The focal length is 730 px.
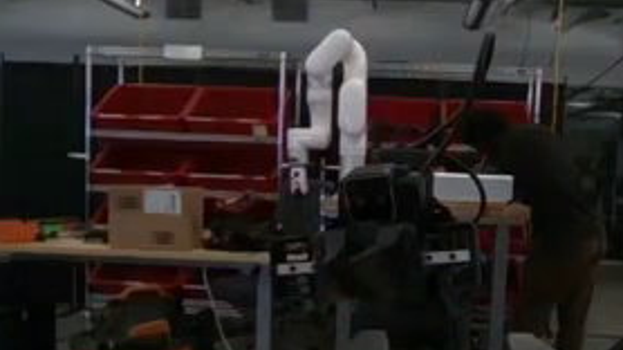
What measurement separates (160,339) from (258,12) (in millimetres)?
3017

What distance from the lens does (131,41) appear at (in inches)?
207.04

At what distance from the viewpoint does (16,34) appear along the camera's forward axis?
17.499ft

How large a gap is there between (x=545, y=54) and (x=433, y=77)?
0.797 meters

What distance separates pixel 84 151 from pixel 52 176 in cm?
21.1

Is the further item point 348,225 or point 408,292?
point 348,225

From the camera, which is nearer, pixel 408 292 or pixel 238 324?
pixel 408 292

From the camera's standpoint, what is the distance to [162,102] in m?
3.643

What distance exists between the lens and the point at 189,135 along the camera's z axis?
138.13 inches

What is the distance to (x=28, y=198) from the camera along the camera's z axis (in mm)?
3960

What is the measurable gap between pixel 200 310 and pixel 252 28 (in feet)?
8.571

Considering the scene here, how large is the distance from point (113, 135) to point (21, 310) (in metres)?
0.969

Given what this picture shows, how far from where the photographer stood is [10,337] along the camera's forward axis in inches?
113.45

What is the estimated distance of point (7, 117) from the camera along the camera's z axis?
13.231 ft

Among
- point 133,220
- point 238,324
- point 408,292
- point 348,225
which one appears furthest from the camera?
point 238,324

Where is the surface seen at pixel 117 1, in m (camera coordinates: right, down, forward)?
(-1.268, -1.140, 5.131)

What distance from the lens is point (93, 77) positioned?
4.109 metres

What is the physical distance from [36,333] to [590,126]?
3716mm

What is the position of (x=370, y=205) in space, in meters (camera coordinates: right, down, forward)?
(0.053, 0.027, 0.635)

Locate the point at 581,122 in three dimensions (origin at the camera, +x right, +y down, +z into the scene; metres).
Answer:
(1.882, -0.369, 4.931)

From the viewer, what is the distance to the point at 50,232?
3245 millimetres

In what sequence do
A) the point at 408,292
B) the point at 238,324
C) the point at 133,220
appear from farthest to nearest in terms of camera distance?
the point at 238,324 > the point at 133,220 > the point at 408,292
